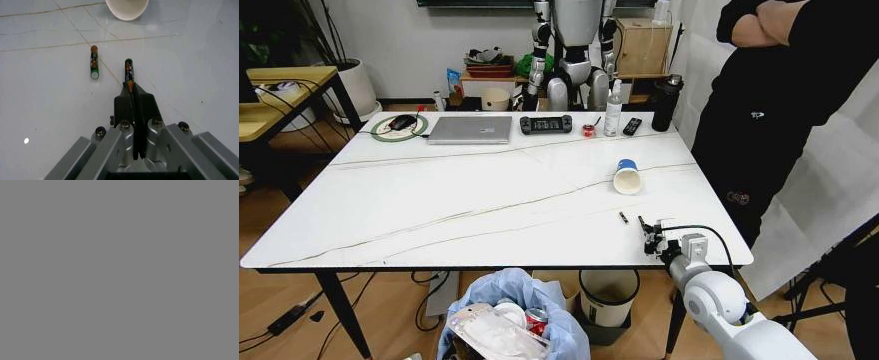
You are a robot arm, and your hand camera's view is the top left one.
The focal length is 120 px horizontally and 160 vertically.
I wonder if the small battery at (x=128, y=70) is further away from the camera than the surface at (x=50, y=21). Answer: Nope
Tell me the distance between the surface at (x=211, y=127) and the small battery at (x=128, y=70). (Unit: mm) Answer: 96 mm
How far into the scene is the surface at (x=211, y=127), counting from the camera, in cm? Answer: 11.5 cm
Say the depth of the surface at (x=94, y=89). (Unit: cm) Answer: 14.4 cm
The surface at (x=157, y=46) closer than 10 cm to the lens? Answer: Nope
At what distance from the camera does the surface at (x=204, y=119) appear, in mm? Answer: 119 mm
